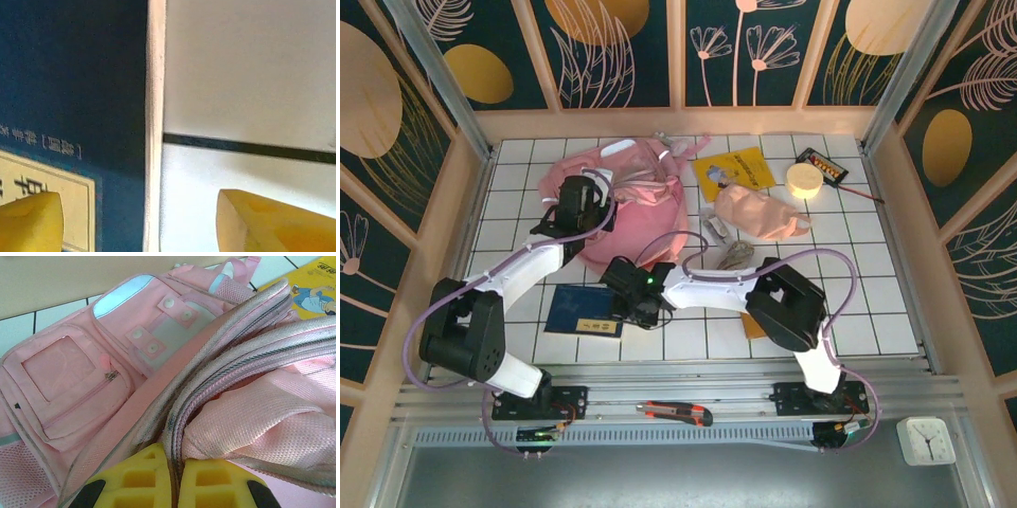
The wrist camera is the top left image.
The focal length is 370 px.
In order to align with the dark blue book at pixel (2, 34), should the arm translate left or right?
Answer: left
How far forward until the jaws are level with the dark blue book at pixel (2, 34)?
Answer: roughly 1.7 inches
